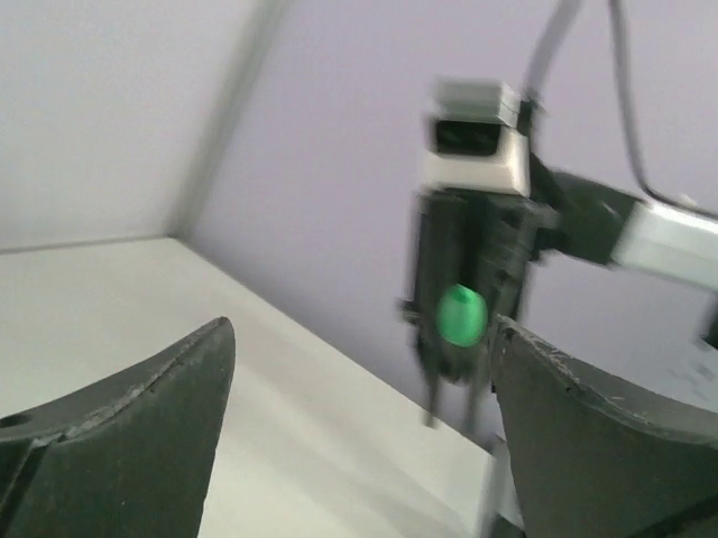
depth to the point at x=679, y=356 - 72.4cm
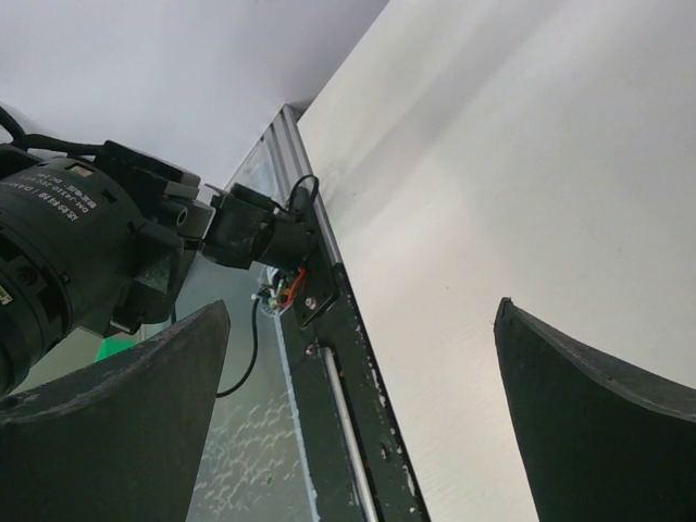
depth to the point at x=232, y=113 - 77.7cm
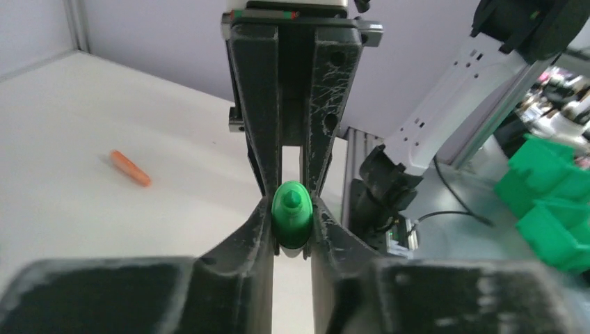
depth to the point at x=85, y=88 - 62.6cm
